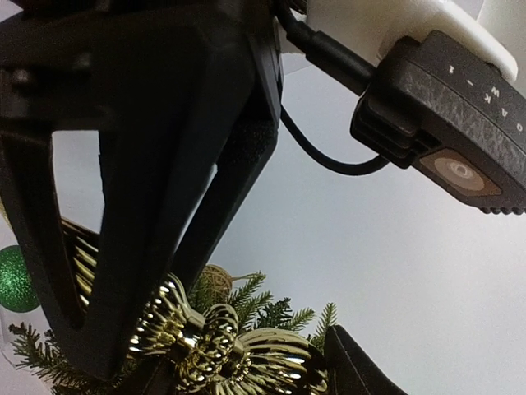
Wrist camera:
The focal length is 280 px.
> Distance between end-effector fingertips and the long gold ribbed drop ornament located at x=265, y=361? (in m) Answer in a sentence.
From the fingertips, the distance to the long gold ribbed drop ornament located at x=265, y=361 comes to 0.018m.
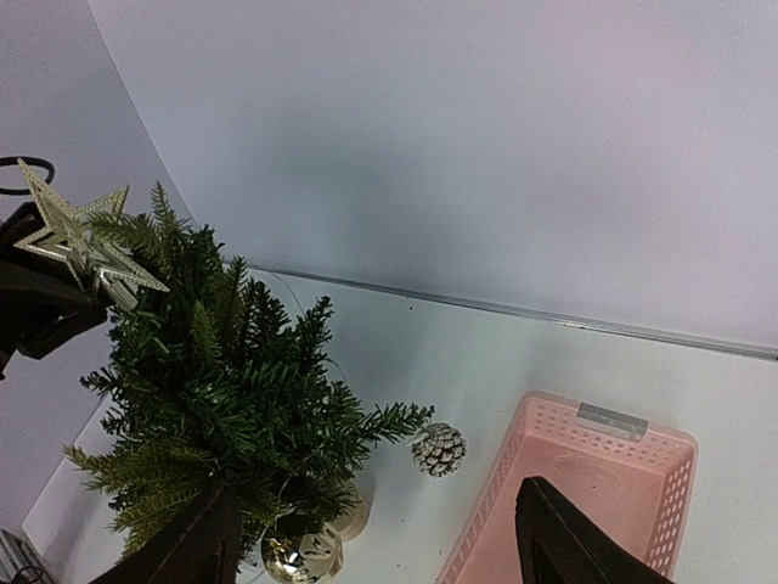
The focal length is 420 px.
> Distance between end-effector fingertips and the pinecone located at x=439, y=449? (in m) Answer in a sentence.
From the fingertips, the distance to the pinecone located at x=439, y=449 comes to 0.216m.
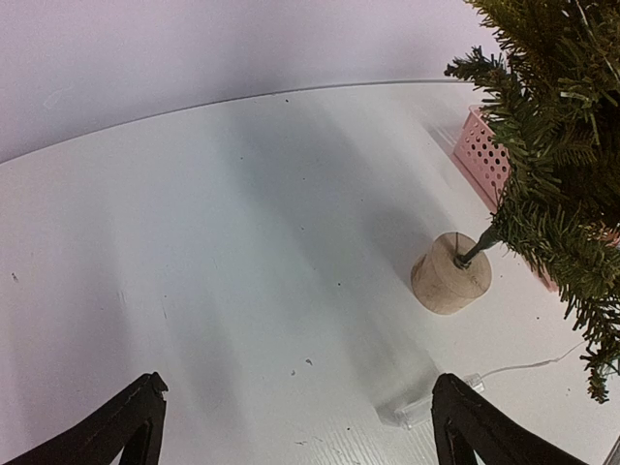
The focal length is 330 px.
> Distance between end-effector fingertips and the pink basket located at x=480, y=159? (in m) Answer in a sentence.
From the fingertips, the distance to the pink basket located at x=480, y=159 comes to 0.445m.
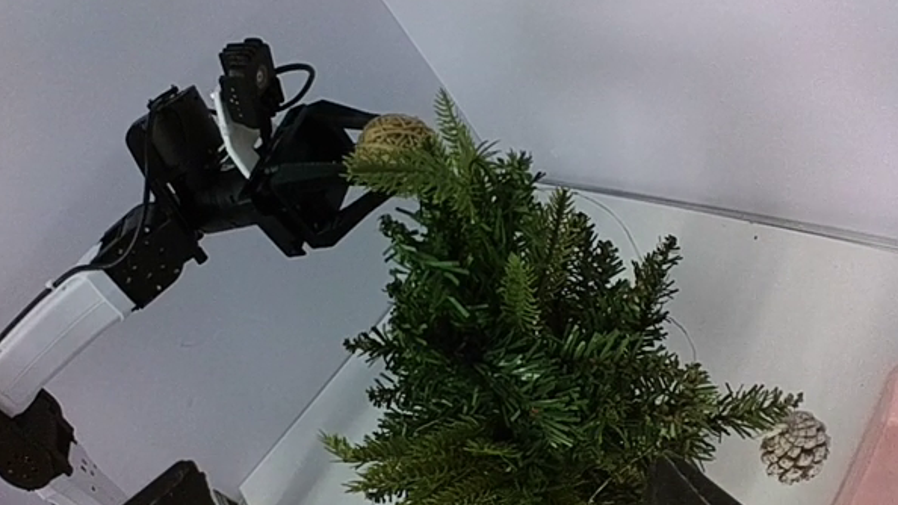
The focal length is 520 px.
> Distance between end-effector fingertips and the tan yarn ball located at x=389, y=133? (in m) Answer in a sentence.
From the fingertips, the distance to the tan yarn ball located at x=389, y=133 comes to 0.249m.
